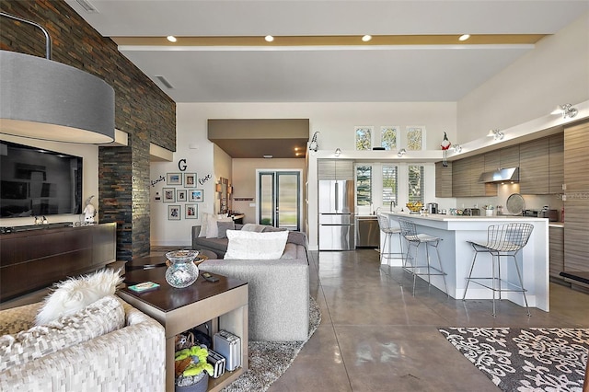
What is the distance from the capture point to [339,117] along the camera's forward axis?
21.4ft

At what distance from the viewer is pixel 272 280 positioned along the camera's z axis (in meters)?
2.14

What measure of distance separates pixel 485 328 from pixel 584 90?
352cm

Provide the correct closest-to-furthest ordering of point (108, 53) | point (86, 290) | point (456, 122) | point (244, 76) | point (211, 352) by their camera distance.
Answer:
point (86, 290)
point (211, 352)
point (108, 53)
point (244, 76)
point (456, 122)

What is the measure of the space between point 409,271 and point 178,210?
5.57m

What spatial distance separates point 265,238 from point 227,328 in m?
0.83

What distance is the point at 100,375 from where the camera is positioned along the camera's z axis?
0.93 meters

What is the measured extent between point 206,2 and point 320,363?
13.4 ft

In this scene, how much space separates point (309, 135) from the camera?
6461 millimetres

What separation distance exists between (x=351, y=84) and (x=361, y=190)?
262 centimetres

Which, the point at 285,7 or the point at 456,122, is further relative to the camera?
the point at 456,122

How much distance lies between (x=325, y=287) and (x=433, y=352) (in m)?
1.67

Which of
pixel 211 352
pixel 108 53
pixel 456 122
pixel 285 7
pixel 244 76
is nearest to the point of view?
pixel 211 352

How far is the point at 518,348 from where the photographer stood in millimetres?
2092

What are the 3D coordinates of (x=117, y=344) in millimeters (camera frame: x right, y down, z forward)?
(-687, 577, 994)

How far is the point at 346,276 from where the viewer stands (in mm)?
4066

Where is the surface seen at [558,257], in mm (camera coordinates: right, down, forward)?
(3863, 897, 3754)

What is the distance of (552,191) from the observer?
4004 millimetres

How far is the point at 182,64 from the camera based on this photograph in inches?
187

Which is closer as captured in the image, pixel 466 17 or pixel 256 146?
pixel 466 17

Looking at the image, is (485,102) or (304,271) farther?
(485,102)

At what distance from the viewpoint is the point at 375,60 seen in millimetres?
4555

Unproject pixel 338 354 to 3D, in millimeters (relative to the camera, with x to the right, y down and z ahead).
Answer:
(344, 1248, 2014)
